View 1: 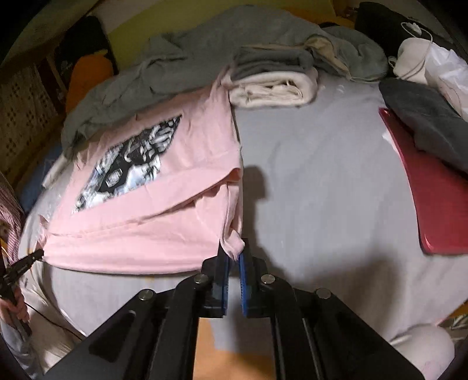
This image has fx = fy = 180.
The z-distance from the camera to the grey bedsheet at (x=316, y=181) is 15 cm.
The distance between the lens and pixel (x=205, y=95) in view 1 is 38 cm.
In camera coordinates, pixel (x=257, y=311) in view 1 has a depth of 7 cm.
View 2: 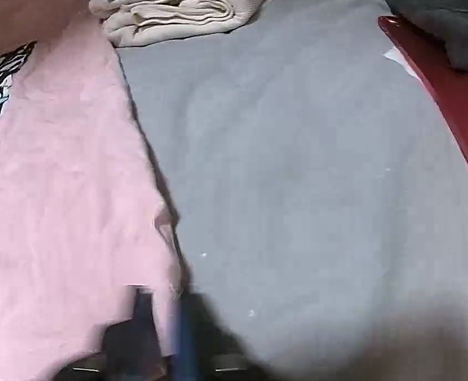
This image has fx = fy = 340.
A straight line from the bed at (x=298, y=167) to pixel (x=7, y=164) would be 18 cm long.
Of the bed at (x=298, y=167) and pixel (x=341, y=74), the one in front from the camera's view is the bed at (x=298, y=167).
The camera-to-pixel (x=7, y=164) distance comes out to 19 cm.
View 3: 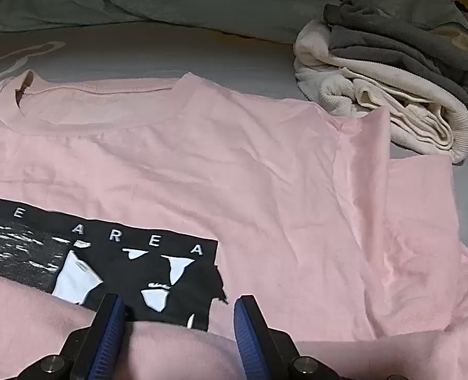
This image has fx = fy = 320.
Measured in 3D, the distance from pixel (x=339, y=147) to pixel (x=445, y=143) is 12 cm.
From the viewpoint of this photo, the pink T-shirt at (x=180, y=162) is 18 cm away.
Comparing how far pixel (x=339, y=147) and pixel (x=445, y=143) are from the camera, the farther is pixel (x=445, y=143).
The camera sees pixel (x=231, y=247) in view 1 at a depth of 11 cm.
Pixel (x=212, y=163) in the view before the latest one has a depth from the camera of 17 cm.
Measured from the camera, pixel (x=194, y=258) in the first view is 14 cm away.
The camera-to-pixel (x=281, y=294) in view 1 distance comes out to 7 cm.
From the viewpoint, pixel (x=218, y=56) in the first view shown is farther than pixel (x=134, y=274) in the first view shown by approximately 29 cm.
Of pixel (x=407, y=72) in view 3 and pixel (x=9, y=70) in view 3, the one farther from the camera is pixel (x=9, y=70) in view 3.
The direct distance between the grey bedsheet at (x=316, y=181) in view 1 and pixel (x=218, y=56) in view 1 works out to 53 cm.
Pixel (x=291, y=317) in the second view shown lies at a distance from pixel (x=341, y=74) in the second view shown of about 16 cm.
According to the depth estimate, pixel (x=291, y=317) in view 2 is 12 cm from the camera.
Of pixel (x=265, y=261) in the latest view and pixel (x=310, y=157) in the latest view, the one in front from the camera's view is pixel (x=265, y=261) in the latest view.
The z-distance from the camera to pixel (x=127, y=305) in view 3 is 11 cm.
